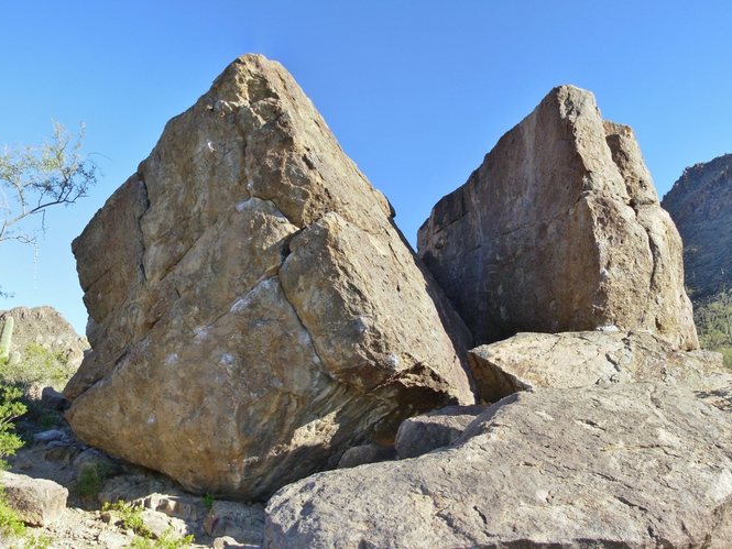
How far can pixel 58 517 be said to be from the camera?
22.8 ft

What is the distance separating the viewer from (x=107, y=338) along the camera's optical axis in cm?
871

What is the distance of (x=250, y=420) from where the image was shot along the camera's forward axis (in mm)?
7151

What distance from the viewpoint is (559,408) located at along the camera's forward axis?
5606 mm

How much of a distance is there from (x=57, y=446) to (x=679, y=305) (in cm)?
835

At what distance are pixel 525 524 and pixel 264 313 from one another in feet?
12.5

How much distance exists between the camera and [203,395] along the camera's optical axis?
728cm

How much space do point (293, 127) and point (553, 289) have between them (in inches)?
147

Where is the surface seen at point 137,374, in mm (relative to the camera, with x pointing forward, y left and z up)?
(7683, 2506, -1096)

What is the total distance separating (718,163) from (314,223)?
4298 cm

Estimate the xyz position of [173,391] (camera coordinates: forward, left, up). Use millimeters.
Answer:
(7410, 2035, -1233)

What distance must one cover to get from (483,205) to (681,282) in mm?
2947

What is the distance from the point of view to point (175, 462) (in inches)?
296

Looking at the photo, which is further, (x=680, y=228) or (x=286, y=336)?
(x=680, y=228)

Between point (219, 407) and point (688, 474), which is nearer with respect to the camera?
point (688, 474)

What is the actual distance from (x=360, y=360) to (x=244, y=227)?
6.53 ft

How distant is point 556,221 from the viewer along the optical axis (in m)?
8.75

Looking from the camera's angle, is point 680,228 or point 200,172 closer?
point 200,172

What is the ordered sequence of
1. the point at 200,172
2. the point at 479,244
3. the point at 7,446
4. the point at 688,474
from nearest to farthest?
the point at 688,474
the point at 7,446
the point at 200,172
the point at 479,244

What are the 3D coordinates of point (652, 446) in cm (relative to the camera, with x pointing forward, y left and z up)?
(515, -212, -127)

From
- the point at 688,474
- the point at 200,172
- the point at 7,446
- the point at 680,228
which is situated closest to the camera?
the point at 688,474

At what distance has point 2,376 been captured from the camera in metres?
12.0

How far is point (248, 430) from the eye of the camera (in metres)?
7.15
